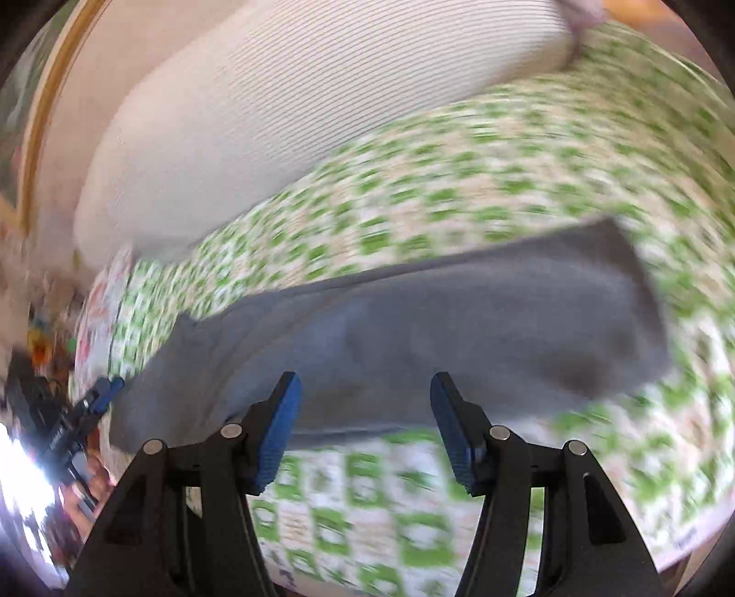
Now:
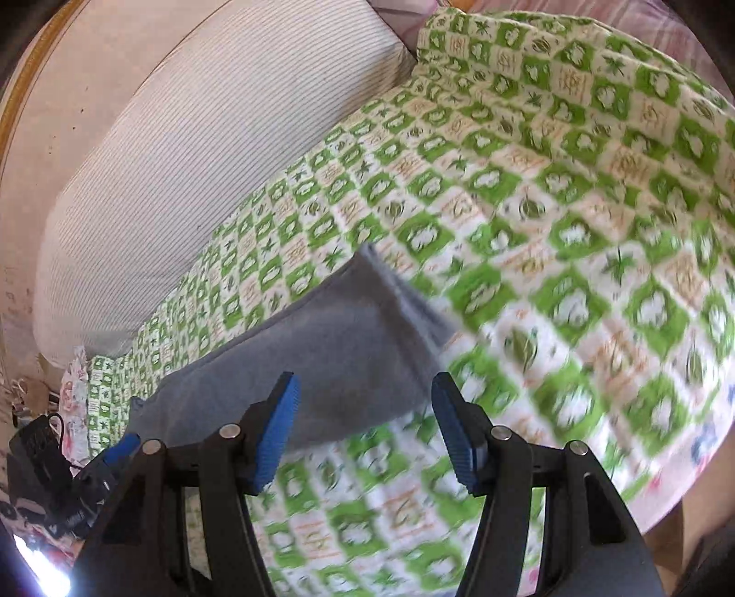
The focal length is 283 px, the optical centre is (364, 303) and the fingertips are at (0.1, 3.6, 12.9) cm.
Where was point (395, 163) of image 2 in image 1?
[588, 144]
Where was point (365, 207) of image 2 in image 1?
[567, 173]
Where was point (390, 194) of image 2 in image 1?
[591, 171]
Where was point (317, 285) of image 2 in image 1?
[533, 234]
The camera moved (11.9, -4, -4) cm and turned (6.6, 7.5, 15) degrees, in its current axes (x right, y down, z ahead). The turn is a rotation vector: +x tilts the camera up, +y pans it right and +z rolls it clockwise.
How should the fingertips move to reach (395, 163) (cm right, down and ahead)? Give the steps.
Same point in image 1: (588, 144)
Lens distortion: too large to triangulate
Estimated depth ≈ 26.0 cm
Right of the camera ≈ 3.1 cm
Down from the camera ≈ -14.2 cm
Offset = (right, down, depth) − fingertips = (3.1, -14.2, 26.0) − (0.1, 3.6, 12.9) = (3.0, -17.8, 13.1) cm
If I closed now, would that point be between the fingertips? no
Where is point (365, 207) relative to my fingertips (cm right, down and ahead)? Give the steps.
Same point in image 1: (567, 173)
Lens distortion: too large to triangulate
Estimated depth ≈ 25.8 cm
Right of the camera ≈ 0.1 cm
Down from the camera ≈ -9.1 cm
Offset = (right, down, depth) − fingertips = (0.1, -9.1, 25.8) − (0.1, 3.6, 12.9) = (0.0, -12.7, 12.9) cm
If I closed now, would that point be between the fingertips? no
